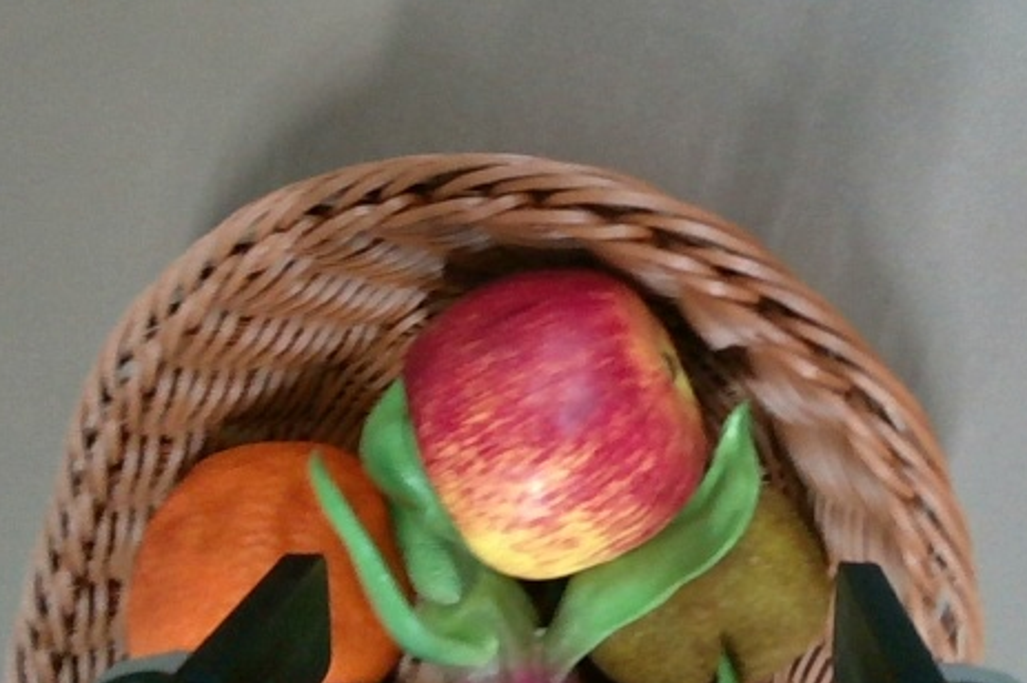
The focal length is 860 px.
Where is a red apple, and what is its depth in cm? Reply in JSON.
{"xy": [557, 426], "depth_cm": 18.3}
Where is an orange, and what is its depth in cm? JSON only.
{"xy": [242, 508], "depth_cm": 21.7}
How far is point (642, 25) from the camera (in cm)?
24.6
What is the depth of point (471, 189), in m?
0.198
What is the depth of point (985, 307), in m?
0.251
